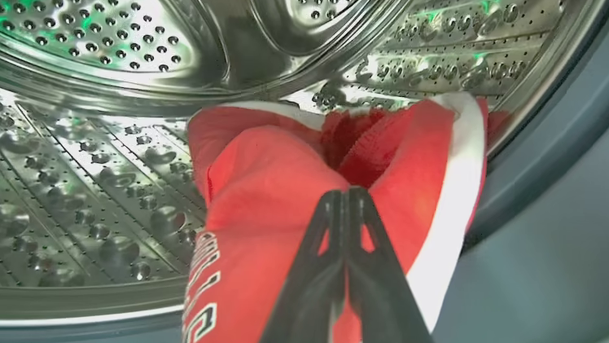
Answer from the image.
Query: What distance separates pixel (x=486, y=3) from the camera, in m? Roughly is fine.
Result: about 0.28 m
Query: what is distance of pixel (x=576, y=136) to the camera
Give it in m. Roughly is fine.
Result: about 0.12 m
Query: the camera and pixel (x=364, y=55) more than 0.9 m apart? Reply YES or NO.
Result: NO
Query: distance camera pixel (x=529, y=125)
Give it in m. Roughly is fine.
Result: about 0.15 m
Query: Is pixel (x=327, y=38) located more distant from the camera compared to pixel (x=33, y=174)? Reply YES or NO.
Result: YES
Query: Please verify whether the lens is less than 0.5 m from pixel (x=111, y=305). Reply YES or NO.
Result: YES
